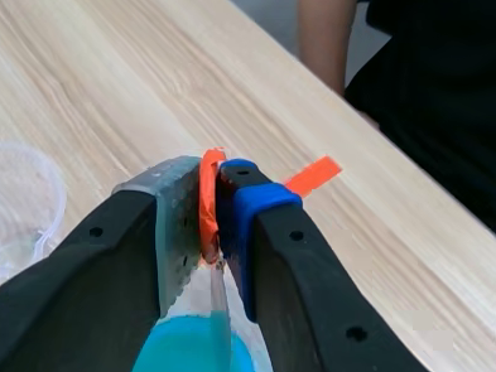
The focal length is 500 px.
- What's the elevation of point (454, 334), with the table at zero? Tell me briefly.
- Its height is 0.0 cm.
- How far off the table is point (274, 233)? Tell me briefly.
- It's 26.6 cm up.
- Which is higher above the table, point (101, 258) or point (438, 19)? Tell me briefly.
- It's point (101, 258).
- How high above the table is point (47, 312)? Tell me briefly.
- It's 27.5 cm up.
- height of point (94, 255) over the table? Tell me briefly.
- It's 26.8 cm up.
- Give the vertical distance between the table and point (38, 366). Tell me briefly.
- It's 27.2 cm up.
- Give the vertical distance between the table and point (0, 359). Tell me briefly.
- It's 28.0 cm up.
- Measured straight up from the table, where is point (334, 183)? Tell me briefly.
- Its height is 0.0 cm.
